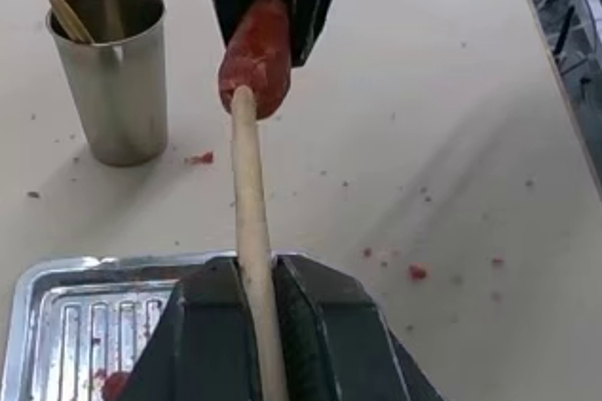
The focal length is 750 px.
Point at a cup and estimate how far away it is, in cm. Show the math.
Position in the image: (112, 69)
Opposite edges: (65, 76), (163, 73)
Span in pixels = √((163 - 65)² + (76 - 73)²) = 98 px
Actual span ≈ 5.0 cm
Distance from the camera = focal length × actual span / span in pixels = 750 × 5.0 / 98 = 38.3 cm
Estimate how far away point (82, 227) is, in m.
0.378
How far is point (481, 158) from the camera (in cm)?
38.7
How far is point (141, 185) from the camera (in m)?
0.397
